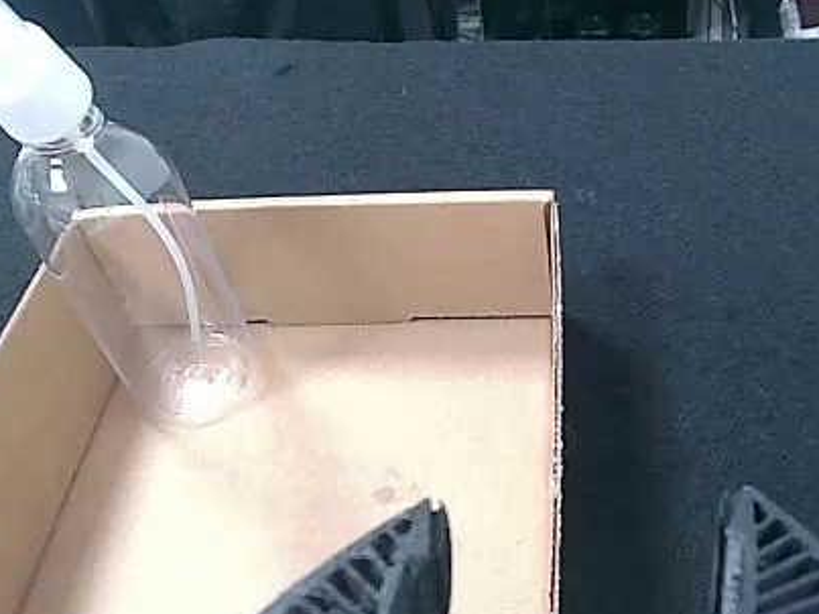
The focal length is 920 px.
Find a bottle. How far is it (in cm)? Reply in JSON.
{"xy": [100, 200], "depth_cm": 21.9}
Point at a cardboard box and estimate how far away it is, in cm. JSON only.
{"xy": [74, 547], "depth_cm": 25.4}
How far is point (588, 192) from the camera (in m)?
0.329
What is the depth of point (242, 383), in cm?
27.5
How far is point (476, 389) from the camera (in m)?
0.276
